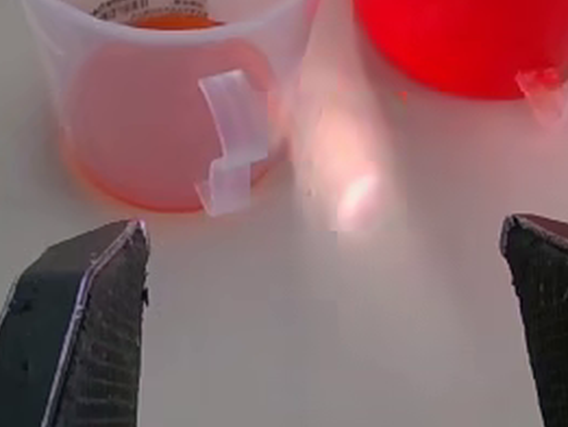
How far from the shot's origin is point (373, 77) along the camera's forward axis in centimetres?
26.6

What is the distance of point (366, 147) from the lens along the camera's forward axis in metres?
0.255

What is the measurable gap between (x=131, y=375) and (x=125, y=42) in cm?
9.8

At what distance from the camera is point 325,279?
0.234 metres

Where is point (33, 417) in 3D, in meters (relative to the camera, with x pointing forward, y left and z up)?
(0.063, 0.018, -0.015)

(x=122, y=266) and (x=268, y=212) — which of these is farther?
(x=268, y=212)

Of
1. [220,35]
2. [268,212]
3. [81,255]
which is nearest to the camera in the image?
[81,255]

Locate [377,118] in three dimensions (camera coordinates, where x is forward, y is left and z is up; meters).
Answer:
(0.260, -0.028, 0.029)

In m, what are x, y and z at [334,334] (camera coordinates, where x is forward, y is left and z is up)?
(0.227, -0.013, -0.032)

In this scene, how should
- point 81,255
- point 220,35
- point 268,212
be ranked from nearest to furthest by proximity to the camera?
point 81,255
point 220,35
point 268,212

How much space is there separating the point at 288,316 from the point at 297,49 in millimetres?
71

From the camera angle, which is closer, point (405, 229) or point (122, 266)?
point (122, 266)

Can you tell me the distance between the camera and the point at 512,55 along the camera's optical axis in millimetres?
239

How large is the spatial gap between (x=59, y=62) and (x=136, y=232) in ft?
0.348

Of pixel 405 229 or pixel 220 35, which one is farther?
pixel 405 229

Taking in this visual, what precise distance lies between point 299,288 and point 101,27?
95mm

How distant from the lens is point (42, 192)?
0.234 m

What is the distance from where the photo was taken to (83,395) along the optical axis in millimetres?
69

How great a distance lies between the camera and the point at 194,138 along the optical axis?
0.657 ft

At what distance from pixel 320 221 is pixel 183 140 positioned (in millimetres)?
57

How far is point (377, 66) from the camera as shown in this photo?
0.881 feet

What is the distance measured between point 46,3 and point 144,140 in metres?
0.044

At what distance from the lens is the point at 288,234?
0.239 meters
